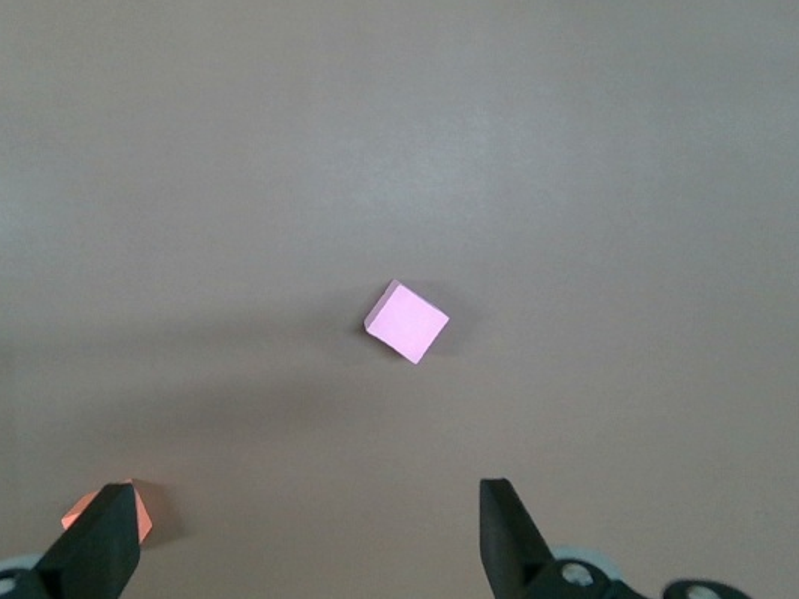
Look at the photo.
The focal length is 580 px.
The distance from the fingertips to the pink cube @ [402, 319] is 43.2 cm.
